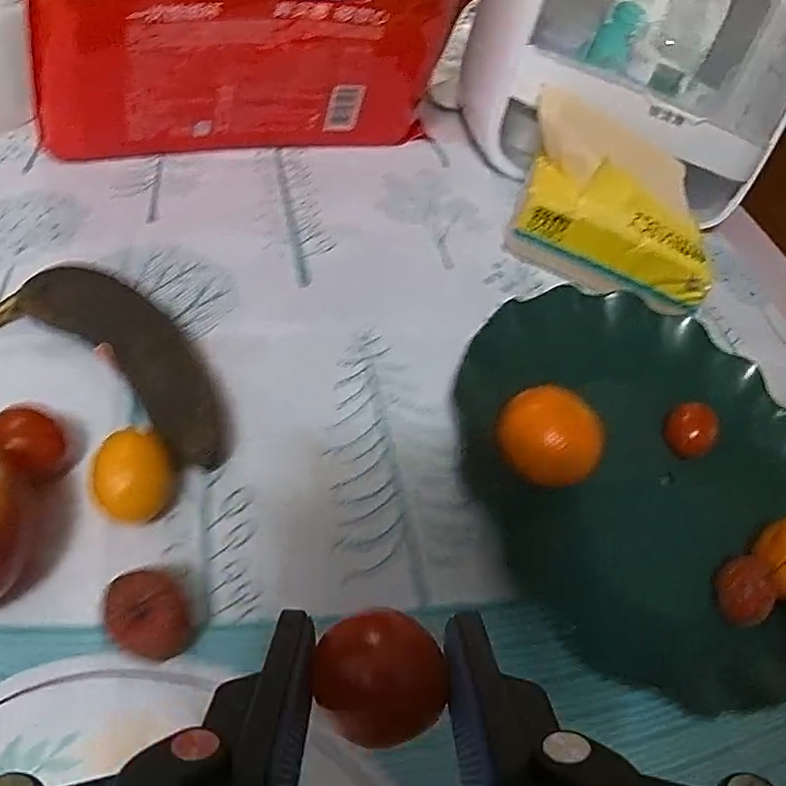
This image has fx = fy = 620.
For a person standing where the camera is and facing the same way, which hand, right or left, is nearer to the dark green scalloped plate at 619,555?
right

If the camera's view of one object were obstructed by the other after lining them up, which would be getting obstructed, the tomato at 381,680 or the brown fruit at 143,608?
the brown fruit

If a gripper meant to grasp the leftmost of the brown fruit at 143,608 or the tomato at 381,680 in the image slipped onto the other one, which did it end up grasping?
the tomato

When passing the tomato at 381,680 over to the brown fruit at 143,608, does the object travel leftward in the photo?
yes

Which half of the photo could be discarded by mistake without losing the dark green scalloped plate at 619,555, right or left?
left

